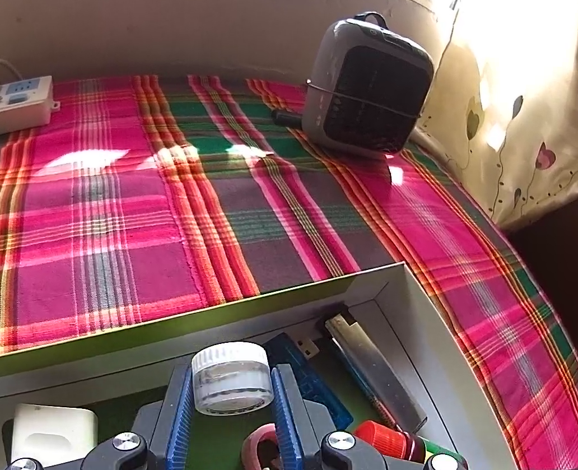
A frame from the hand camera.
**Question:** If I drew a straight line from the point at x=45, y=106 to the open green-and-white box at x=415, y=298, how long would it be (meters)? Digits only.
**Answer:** 0.325

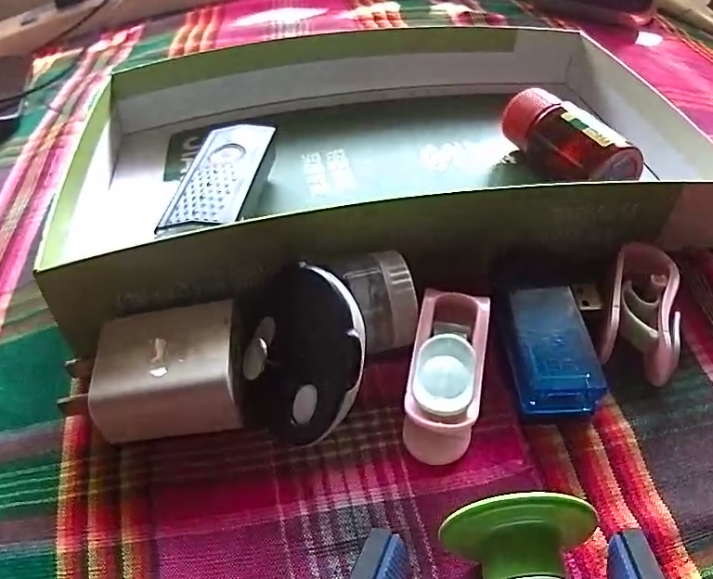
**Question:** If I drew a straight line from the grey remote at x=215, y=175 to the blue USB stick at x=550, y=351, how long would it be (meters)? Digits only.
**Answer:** 0.123

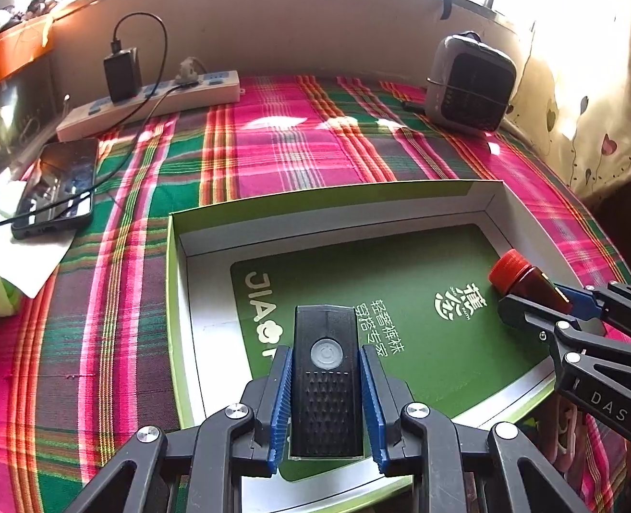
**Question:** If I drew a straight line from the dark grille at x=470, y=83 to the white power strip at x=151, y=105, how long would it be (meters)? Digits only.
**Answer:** 0.394

